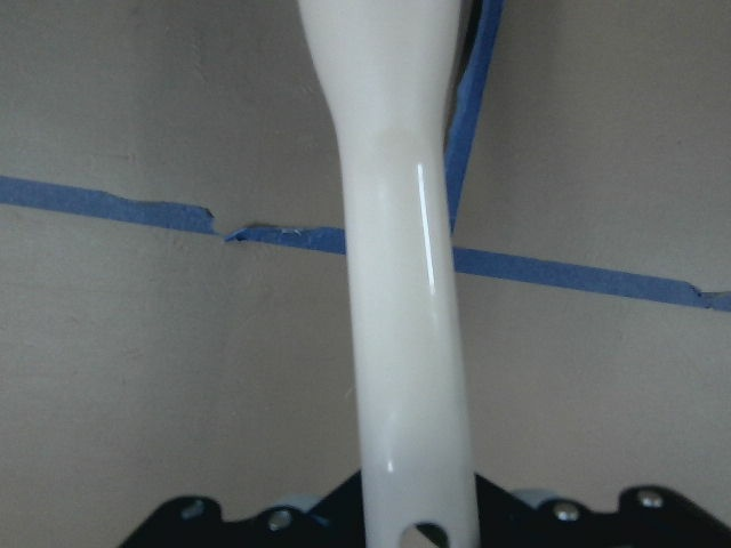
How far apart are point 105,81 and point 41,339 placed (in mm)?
104

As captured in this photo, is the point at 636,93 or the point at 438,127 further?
the point at 636,93

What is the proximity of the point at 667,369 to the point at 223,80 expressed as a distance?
20.7 centimetres

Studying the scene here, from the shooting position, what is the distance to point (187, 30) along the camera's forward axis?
0.173 meters

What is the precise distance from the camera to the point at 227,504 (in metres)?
0.237

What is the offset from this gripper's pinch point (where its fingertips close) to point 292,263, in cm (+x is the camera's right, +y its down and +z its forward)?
(-4.0, -6.3, 4.0)

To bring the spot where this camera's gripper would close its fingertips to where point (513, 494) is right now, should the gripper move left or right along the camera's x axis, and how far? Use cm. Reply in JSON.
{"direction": "right", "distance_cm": 2.1}

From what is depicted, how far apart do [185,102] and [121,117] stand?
0.023m

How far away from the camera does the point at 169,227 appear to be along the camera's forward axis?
0.195 metres

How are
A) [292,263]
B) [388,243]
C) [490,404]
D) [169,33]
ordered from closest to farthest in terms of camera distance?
[388,243] → [169,33] → [292,263] → [490,404]

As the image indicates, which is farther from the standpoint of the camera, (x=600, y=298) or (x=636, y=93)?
(x=600, y=298)

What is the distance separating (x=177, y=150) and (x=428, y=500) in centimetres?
14.1

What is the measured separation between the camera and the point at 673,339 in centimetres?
21.5

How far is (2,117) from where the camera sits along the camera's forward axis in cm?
18.0

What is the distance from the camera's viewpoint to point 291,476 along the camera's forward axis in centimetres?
23.3

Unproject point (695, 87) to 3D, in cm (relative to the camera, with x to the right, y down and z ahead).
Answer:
(11.4, -6.6, 18.3)

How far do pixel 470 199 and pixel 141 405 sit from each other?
156 mm

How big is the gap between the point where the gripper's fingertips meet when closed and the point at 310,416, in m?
0.072

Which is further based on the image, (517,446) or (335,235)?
(517,446)

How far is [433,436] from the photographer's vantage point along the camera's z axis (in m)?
0.121

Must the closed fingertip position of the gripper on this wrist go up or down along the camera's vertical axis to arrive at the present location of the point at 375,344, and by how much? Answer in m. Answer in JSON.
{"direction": "up", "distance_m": 0.042}

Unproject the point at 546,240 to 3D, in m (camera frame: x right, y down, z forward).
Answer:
(0.068, -0.014, 0.200)

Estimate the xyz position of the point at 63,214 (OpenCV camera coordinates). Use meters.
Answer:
(-0.110, -0.023, 0.192)

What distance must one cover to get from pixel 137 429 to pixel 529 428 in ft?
0.546

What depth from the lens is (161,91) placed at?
0.588 feet

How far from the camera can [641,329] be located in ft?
0.699

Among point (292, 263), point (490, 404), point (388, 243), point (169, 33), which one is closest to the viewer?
point (388, 243)
